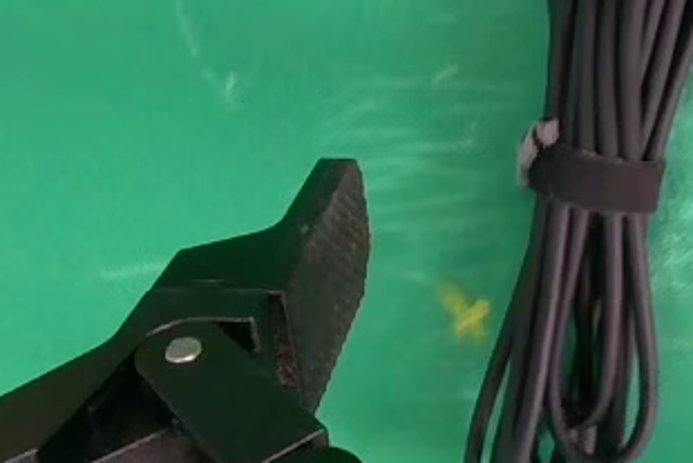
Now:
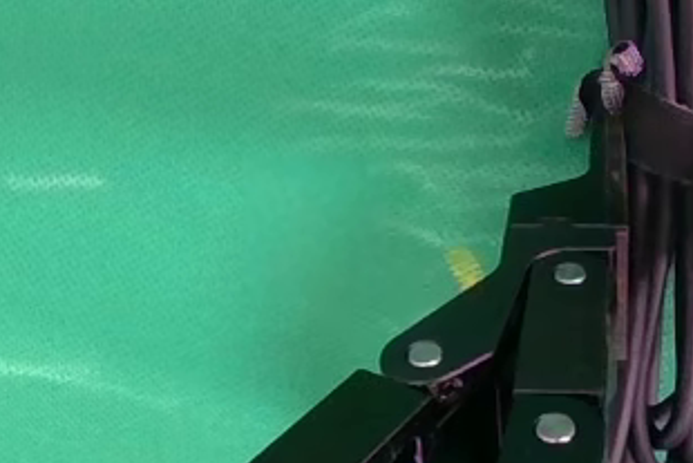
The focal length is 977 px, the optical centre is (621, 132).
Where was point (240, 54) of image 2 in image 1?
[255, 155]
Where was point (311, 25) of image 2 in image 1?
[305, 125]
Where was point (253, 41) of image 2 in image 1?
[263, 143]
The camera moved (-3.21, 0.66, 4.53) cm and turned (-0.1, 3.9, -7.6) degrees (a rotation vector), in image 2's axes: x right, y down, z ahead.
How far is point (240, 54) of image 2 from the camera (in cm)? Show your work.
Match in image 1: (255, 155)
Lens distortion: small
Corrected for the turn = (255, 155) rotated by (0.1, -3.9, 7.6) degrees = (178, 99)
Shift in x = 178 - 240 = -62 px
Pixels from centre = 178 - 621 = -443 px
Depth = (focal length * move right - pixels from centre * move ahead) / shift = (977 * (-3.21) - (-443) * 4.53) / (-62) = (-3136.17 - (-2006.79)) / (-62) = -1129.38 / (-62) = 18.2 cm
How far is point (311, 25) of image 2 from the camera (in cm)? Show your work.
Match in image 1: (305, 125)
Lens distortion: small
Corrected for the turn = (305, 125) rotated by (0.1, -3.9, 7.6) degrees = (234, 76)
Shift in x = 234 - 311 = -77 px
Pixels from centre = 234 - 621 = -387 px
Depth = (focal length * move right - pixels from centre * move ahead) / shift = (977 * (-3.21) - (-387) * 4.53) / (-77) = (-3136.17 - (-1753.11)) / (-77) = -1383.06 / (-77) = 18.0 cm
